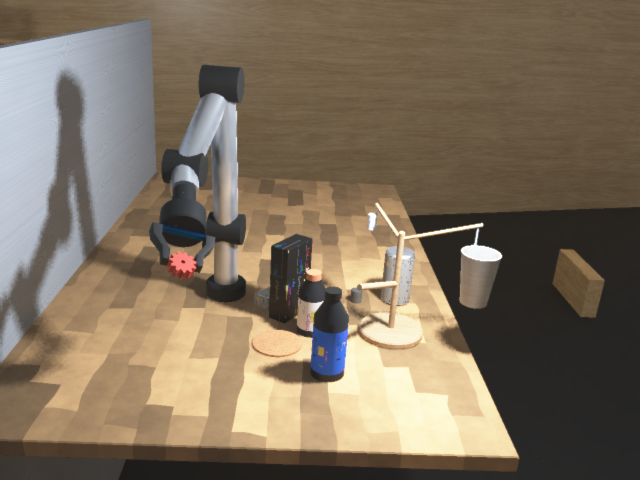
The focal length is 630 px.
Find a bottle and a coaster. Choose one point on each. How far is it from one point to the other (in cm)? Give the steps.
Bottle: pixel (309, 302), depth: about 123.9 cm
Coaster: pixel (277, 343), depth: about 123.2 cm
Gap in the image plane: about 10.1 cm
Depth gap = 123.9 - 123.2 = 0.7 cm
Total distance = sqrt(gap in the image plane^2 + depth gap^2) = sqrt(10.1^2 + 0.7^2) = 10.1 cm
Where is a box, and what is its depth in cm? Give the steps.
Position in the image: (288, 275)
Edge pixels: (287, 321), (292, 235)
Span in pixels = sqrt((292 - 287)^2 + (321 - 235)^2) = 86 px
True span: about 18.0 cm
Depth = focal length * true span / span in pixels = 630 * 18.0 / 86 = 131.9 cm
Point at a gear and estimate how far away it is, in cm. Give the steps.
Position in the image: (181, 265)
Edge pixels: (169, 259), (193, 271)
Span in pixels = sqrt((193 - 169)^2 + (271 - 259)^2) = 27 px
True span: about 4.4 cm
Depth = focal length * true span / span in pixels = 630 * 4.4 / 27 = 102.7 cm
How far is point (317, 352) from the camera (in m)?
1.113
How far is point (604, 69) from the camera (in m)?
4.500
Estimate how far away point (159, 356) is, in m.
1.171
